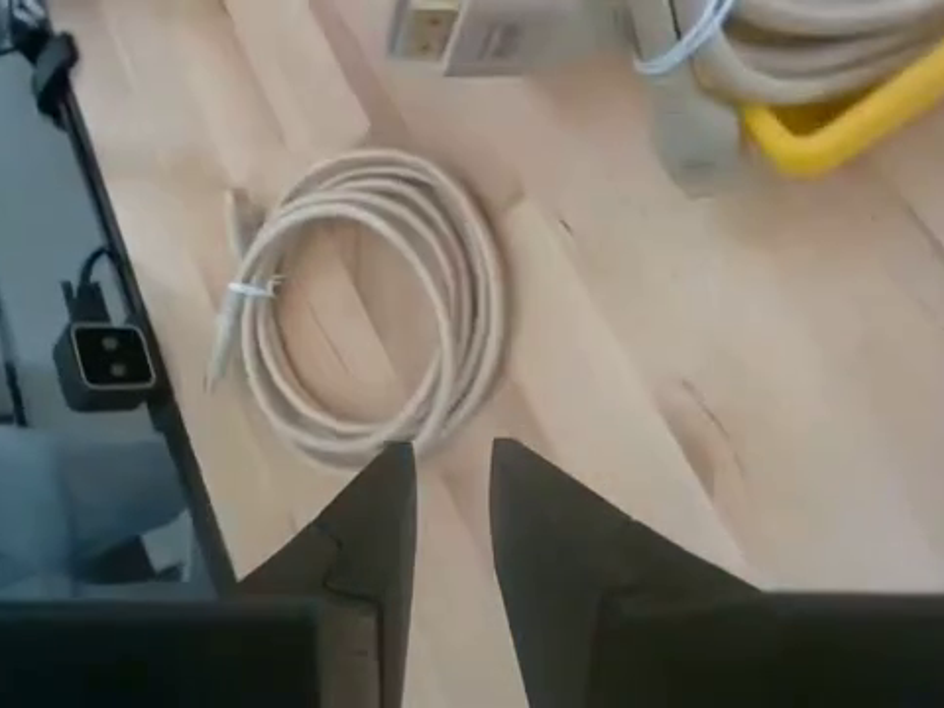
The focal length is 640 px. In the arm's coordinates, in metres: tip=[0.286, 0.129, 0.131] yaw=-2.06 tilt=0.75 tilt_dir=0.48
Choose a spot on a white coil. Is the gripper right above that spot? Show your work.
White coil: pixel (358, 305)
Going straight down, the gripper lands at: (672, 426)
Gap right in the image: about -0.138 m
Gap up in the image: about 0.051 m
Image right, in the arm's axes = (cos(yaw), sin(yaw)) = (cos(-2.06), sin(-2.06)) = (-0.470, -0.883)
Image up, in the arm's axes = (-sin(yaw), cos(yaw)) = (0.883, -0.470)
Move = gap right * image right + gap up * image up = -0.138 * (-0.470, -0.883) + 0.051 * (0.883, -0.470) = (0.110, 0.098) m
Target = tip + move = (0.286, 0.129) + (0.110, 0.098) = (0.396, 0.227) m
Distance to move = sqrt(0.110^2 + 0.098^2) = 0.147 m
Lined up (within 0.02 m)? 0.147 >= 0.02, so no
